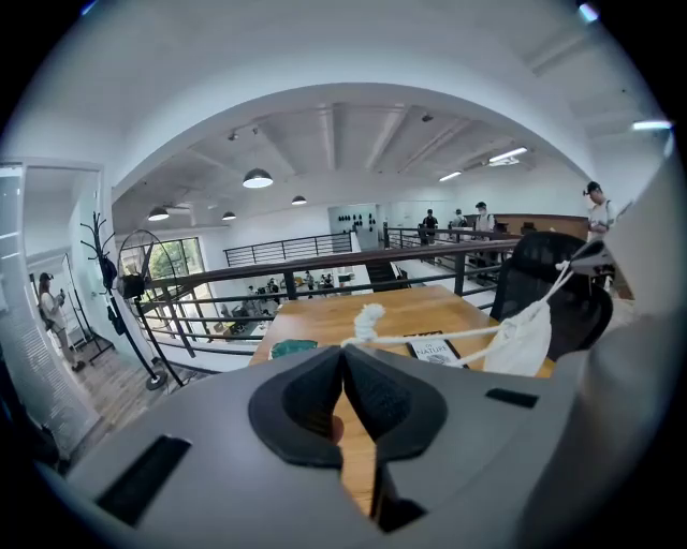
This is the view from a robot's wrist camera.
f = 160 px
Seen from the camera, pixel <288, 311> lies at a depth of 0.83 m.
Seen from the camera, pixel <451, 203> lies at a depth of 6.43 m.
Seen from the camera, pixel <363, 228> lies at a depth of 7.09 m.
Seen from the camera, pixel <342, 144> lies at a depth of 4.19 m.
